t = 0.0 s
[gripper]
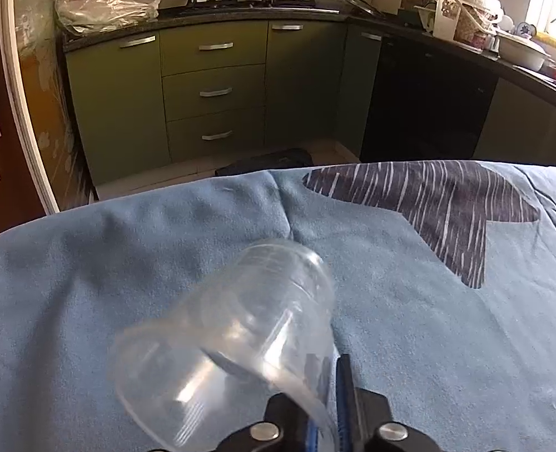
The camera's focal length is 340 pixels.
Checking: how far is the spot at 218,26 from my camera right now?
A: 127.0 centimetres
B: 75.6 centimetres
A
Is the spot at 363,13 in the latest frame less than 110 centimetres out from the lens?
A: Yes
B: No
B
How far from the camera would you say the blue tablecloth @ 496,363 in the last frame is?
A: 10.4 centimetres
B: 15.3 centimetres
B
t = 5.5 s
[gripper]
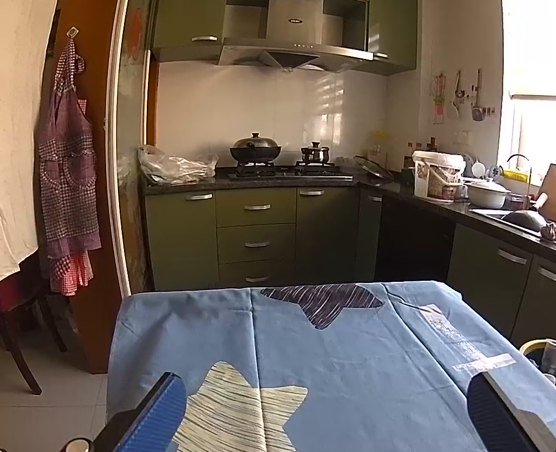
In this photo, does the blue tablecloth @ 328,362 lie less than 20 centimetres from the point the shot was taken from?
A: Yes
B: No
B
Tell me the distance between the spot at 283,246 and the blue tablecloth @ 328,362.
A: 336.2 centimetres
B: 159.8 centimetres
B
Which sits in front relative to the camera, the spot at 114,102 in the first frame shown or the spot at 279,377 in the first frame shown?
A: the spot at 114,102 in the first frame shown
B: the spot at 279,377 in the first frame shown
B
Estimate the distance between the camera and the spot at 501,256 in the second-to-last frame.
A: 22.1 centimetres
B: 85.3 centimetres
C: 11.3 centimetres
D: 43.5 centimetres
A
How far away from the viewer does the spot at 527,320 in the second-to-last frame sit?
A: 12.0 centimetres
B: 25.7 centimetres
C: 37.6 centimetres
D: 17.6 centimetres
D
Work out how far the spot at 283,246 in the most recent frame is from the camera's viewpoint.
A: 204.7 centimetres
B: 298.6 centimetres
A
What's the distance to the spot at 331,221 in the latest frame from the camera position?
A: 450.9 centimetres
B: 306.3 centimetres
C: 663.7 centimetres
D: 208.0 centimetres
D
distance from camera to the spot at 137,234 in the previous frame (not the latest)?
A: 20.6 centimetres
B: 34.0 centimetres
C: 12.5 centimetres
A
